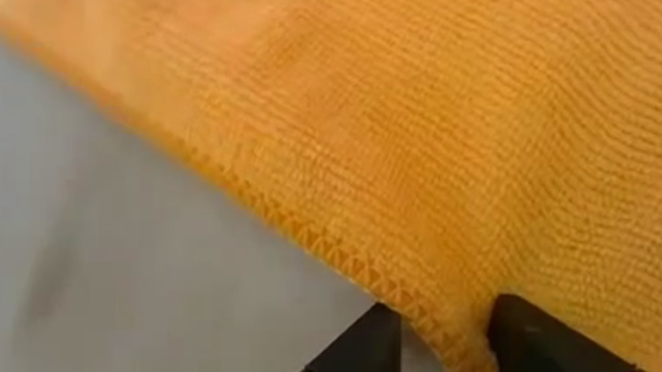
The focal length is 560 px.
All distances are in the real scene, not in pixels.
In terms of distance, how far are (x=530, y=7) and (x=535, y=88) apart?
0.055 feet

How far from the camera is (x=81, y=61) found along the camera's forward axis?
0.423 ft

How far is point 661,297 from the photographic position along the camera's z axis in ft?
0.306

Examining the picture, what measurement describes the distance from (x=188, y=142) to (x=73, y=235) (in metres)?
0.034

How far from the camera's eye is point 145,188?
124mm

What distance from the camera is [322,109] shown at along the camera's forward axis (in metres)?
0.113

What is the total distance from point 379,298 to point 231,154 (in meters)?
0.041

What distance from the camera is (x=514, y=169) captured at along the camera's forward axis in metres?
0.104

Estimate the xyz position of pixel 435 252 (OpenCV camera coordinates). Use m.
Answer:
(0.020, 0.013, 0.104)

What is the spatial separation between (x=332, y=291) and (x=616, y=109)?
2.55 inches

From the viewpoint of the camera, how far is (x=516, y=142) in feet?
0.342

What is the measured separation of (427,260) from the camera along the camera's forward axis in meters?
0.103

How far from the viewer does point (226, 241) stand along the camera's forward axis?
117mm

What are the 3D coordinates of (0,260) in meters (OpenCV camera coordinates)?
(-0.073, 0.017, 0.130)

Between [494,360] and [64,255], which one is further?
[64,255]

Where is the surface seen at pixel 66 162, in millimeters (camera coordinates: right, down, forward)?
(-57, -5, 129)

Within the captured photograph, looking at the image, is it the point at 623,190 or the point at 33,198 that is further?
the point at 33,198

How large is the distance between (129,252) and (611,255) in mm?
97

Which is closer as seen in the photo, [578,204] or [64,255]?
[578,204]

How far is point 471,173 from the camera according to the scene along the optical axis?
0.106 m

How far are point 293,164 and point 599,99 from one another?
60 millimetres
